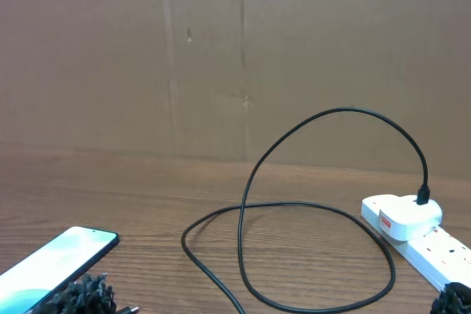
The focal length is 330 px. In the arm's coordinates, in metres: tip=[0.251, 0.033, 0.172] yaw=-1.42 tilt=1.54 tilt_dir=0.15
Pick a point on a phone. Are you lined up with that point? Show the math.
Phone: at (61, 261)
Going straight down, the gripper lands: below the picture
Gap right in the picture ≈ -0.246 m
Gap up in the picture ≈ 0.218 m
Picture right, in the arm's axes = (cos(yaw), sin(yaw)) = (cos(-1.42), sin(-1.42)) = (0.150, -0.989)
Picture up, in the arm's axes = (-sin(yaw), cos(yaw)) = (0.989, 0.150)
Move = gap right × picture right + gap up × picture up = -0.246 × (0.150, -0.989) + 0.218 × (0.989, 0.150) = (0.179, 0.276) m
Goal = tip + move = (0.251, 0.033) + (0.179, 0.276) = (0.430, 0.309) m
Length of the move = √(0.179² + 0.276²) = 0.329 m
Lined up (within 0.02 m)? 0.329 ≥ 0.02, so no
